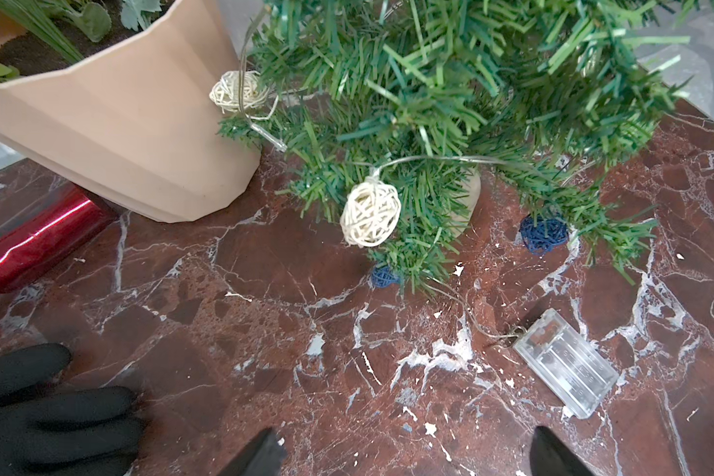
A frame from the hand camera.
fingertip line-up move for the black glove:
0.284 m left; 0.144 m down.
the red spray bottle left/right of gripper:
Left.
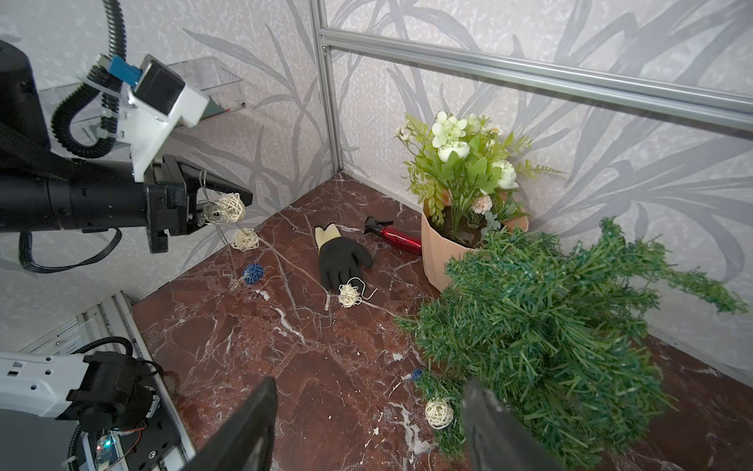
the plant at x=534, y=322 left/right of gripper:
Right.
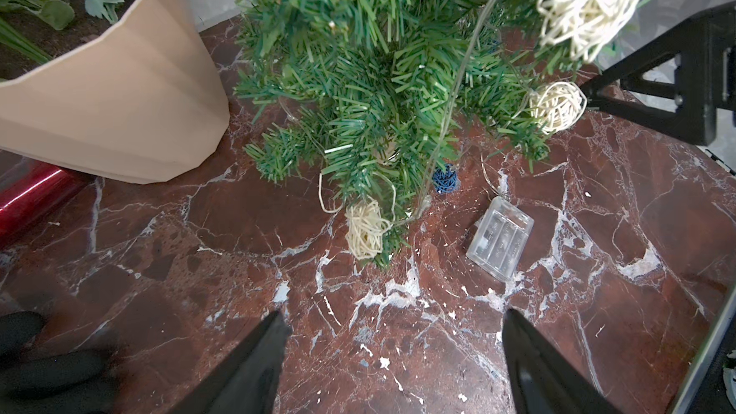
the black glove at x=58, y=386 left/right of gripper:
Left.
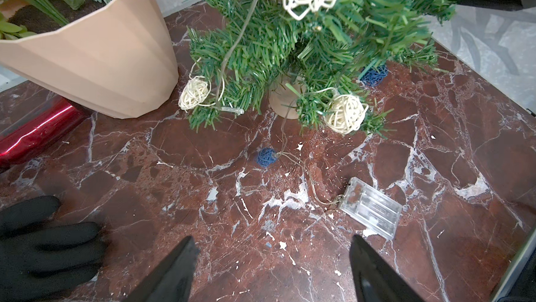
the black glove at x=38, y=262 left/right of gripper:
Left.
